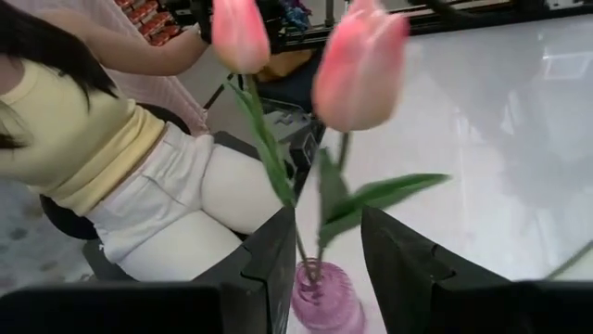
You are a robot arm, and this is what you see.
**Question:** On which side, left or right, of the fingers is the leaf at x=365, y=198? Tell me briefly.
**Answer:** Right, judging by the image.

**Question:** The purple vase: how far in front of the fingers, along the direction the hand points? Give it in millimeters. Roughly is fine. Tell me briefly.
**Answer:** Something like 106 mm.

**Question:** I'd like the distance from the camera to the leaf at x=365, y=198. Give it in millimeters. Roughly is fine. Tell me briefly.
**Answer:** Estimated at 156 mm.

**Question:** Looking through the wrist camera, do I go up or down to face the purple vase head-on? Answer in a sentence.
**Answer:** It's down.

